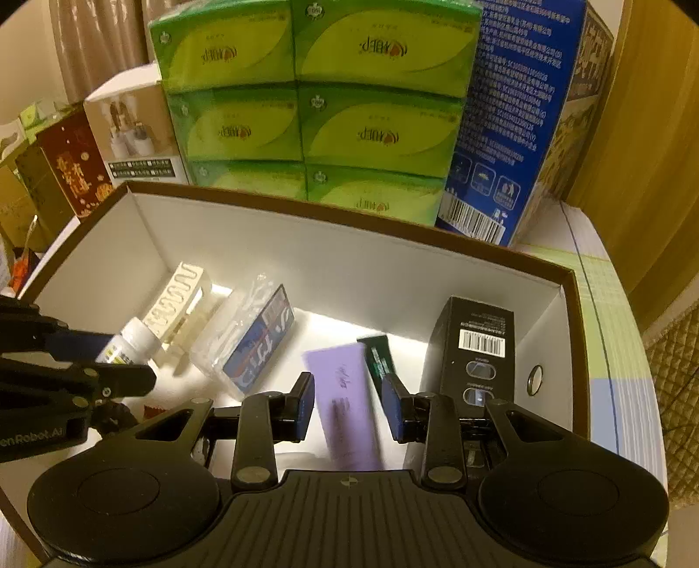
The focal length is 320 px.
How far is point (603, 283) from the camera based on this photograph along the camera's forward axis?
0.312 m

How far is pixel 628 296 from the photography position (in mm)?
534

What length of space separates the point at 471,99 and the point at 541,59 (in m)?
0.079

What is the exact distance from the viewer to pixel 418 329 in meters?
0.247

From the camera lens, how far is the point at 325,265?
22.4 cm

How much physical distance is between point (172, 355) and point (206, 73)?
0.790 ft

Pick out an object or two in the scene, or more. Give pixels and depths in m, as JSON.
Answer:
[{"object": "bottle", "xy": [135, 336], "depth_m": 0.153}, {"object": "purple tube", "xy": [344, 372], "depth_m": 0.242}, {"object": "box", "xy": [305, 205], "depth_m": 0.189}]

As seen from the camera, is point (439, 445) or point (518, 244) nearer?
point (439, 445)

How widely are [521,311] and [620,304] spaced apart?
240mm

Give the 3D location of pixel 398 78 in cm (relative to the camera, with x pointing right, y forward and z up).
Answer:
(3.8, 20.1, 16.8)

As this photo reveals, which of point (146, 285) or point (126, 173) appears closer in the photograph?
point (146, 285)

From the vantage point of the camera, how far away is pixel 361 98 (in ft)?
0.726

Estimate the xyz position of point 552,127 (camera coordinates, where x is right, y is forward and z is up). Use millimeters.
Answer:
(160, 191, 136)

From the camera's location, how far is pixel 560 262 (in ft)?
1.084

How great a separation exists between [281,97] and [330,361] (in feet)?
0.722

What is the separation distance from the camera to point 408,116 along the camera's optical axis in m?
0.228

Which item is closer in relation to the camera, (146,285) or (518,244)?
(146,285)

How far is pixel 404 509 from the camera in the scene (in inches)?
1.91
